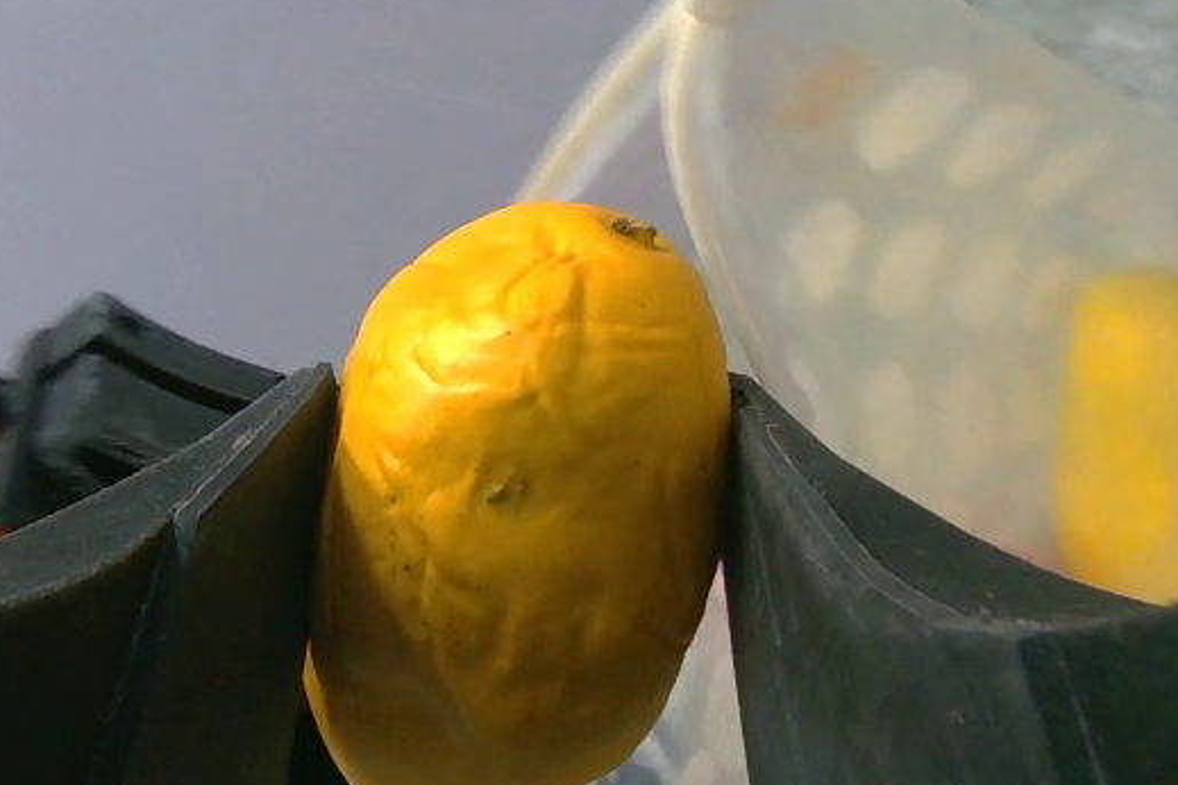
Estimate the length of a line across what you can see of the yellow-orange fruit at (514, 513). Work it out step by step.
Real size: about 4.8 cm
Endpoints: (326, 493), (716, 535)
Apparent size = sqrt((716 - 326)^2 + (535 - 493)^2) = 392 px
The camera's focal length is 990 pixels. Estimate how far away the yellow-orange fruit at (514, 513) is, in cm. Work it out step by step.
Distance = focal length * real size / apparent size = 990 * 4.8 / 392 = 12.1 cm
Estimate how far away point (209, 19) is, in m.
0.447
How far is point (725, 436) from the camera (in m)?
0.125
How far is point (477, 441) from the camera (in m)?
0.112
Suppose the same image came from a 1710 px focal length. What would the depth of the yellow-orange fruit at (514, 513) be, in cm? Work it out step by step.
Distance = focal length * real size / apparent size = 1710 * 4.8 / 392 = 20.9 cm
